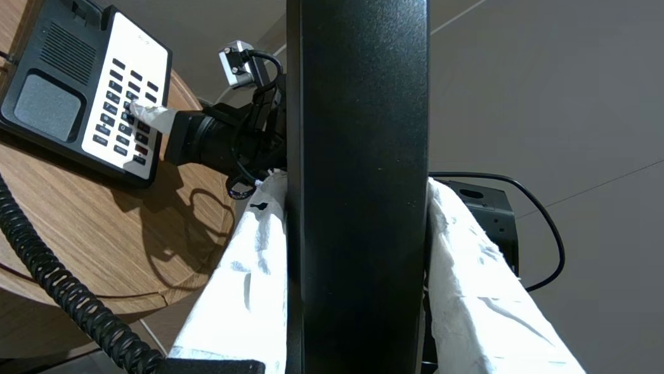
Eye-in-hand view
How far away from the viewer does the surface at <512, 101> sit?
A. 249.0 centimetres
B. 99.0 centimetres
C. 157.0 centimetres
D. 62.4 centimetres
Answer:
B
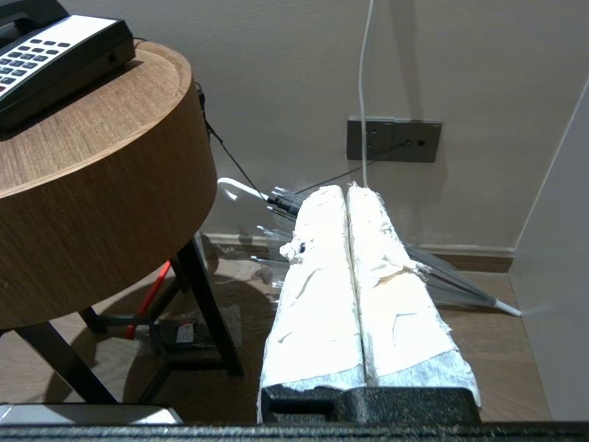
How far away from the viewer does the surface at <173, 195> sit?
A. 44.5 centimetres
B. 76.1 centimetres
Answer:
A
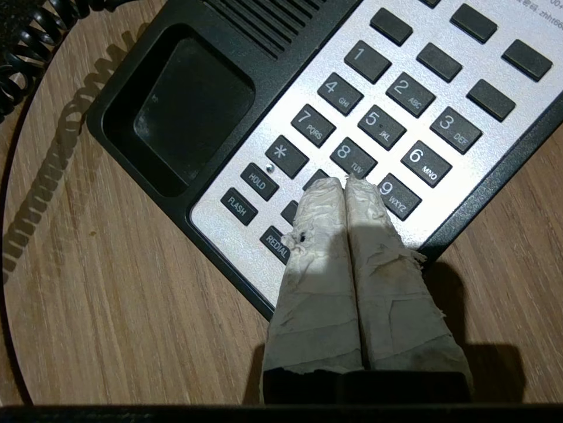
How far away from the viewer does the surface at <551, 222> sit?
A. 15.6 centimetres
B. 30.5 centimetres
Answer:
A
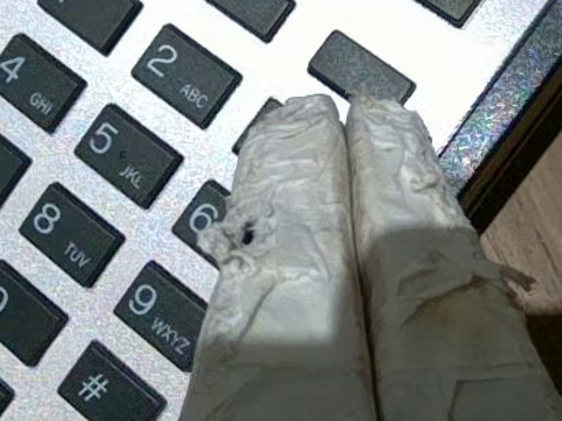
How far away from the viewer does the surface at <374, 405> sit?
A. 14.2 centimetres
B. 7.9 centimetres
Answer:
B
